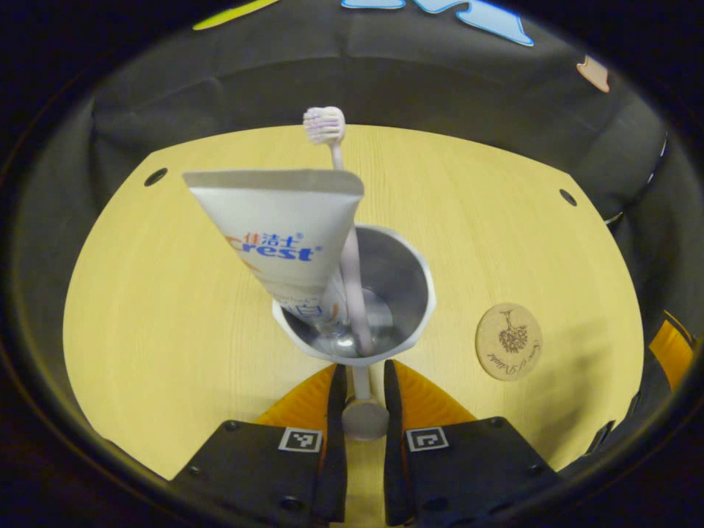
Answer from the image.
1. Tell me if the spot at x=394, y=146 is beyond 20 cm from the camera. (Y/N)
Y.
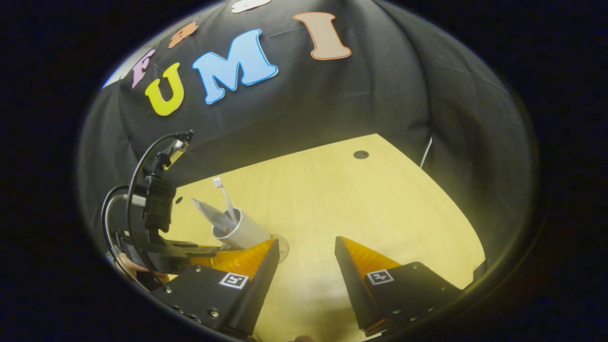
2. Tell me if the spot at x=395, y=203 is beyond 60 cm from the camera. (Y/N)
N.
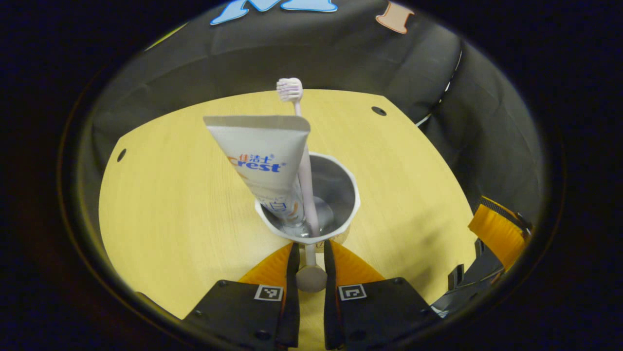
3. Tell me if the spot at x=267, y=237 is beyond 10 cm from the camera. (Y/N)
Y.
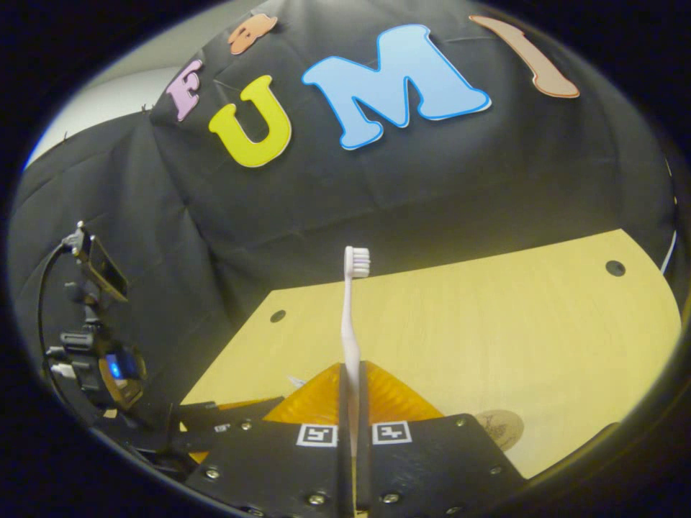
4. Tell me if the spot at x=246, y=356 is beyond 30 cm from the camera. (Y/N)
Y.
